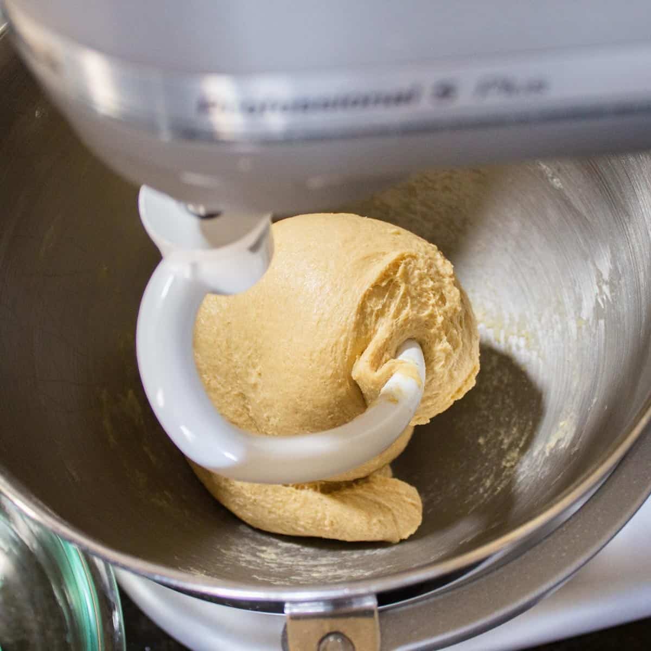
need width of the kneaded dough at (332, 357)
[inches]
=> ~4.4 inches
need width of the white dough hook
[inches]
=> ~4.2 inches
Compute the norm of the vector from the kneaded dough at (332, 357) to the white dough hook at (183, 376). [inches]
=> ~4.7 inches
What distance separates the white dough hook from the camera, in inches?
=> ~13.0 inches
